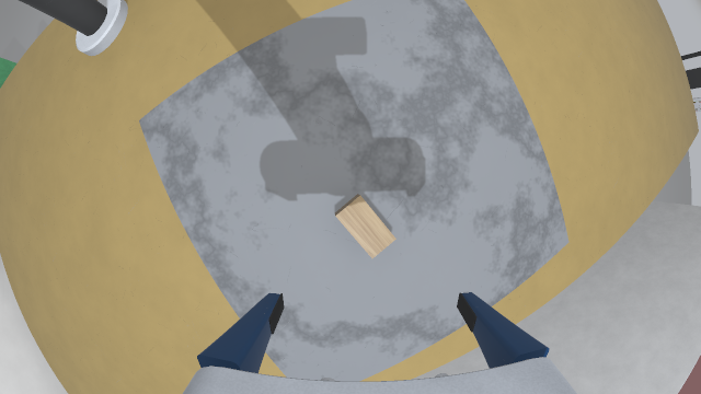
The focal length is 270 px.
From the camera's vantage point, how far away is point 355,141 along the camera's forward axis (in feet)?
0.820

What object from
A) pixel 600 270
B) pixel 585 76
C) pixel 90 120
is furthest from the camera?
pixel 600 270

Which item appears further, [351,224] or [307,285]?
[307,285]

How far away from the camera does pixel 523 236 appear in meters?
0.275

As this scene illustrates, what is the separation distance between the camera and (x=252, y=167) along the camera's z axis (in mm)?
243

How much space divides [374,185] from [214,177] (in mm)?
155

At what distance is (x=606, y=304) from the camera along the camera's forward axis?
0.459m

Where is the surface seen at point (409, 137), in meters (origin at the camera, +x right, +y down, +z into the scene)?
(0.057, -0.058, 0.254)

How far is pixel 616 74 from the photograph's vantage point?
11.03 inches

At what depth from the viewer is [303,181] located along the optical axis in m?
0.248

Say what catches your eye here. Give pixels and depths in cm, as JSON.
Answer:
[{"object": "block", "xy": [365, 226], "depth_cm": 23.6}]

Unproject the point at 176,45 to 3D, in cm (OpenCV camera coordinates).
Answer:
(-19.2, -16.8, 22.5)

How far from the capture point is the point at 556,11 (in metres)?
0.262

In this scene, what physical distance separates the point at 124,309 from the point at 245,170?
0.252 m

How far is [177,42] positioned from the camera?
8.85 inches

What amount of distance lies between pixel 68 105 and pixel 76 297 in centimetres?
27.2

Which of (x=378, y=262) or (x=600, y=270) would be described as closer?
(x=378, y=262)

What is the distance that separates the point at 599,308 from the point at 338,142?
2.611 ft
